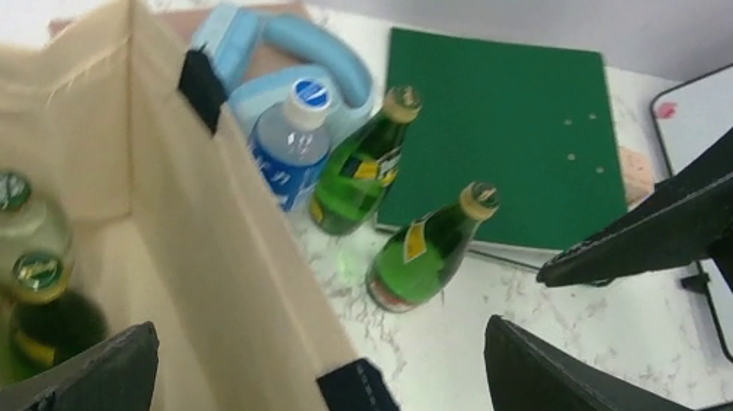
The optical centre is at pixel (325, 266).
Query: Please state where the green binder is relative to the camera as three numbers (x, y, z) in inches, using axes x right, y down, z forward.
Result: (9.1, -7.2, 27.1)
